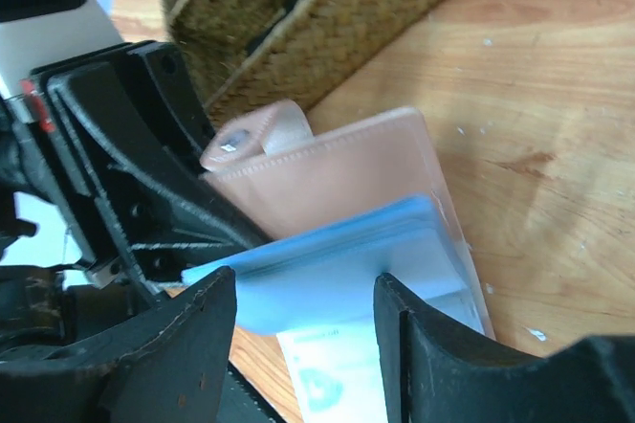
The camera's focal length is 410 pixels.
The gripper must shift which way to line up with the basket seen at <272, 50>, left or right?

Left

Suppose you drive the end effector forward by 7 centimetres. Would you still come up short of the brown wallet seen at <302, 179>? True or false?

False

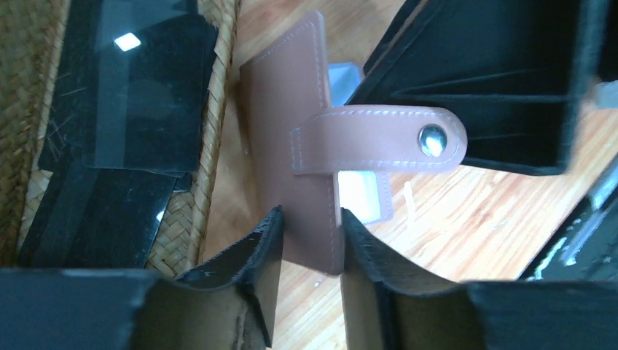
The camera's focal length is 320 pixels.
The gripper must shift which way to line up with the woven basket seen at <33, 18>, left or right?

Left

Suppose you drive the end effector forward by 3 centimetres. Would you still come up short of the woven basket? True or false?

True

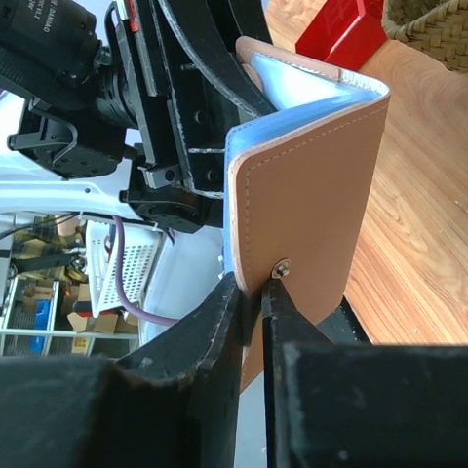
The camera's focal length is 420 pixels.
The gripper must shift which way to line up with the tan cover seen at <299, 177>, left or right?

Right

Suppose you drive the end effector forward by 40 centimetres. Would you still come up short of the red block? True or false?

False

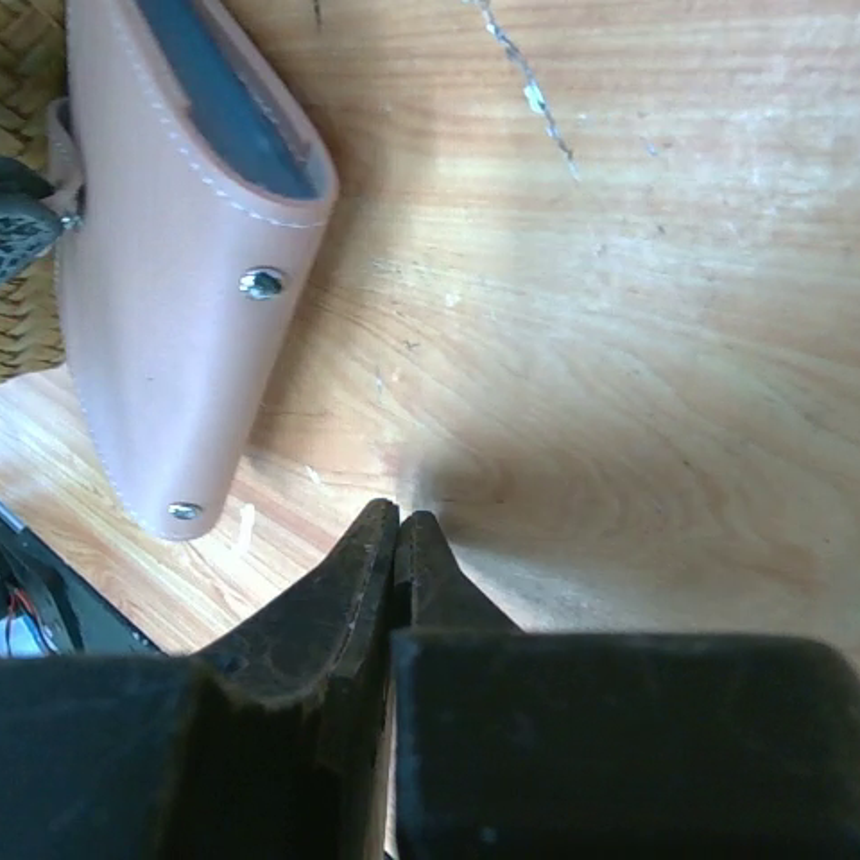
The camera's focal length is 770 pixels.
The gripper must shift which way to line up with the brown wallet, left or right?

Left

